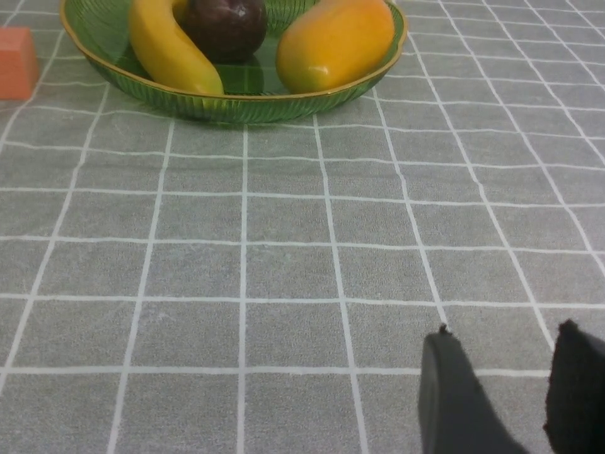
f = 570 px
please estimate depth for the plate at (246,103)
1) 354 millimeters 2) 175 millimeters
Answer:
1) 354 millimeters
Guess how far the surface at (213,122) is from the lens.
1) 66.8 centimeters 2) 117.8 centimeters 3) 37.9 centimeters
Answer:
3) 37.9 centimeters
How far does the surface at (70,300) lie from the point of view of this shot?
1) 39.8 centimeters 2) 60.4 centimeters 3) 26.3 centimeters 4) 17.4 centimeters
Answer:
3) 26.3 centimeters
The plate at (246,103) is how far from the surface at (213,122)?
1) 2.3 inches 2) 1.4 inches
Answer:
2) 1.4 inches
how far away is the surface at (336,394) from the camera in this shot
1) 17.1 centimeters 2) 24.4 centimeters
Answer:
2) 24.4 centimeters
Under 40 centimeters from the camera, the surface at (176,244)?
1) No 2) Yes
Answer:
2) Yes
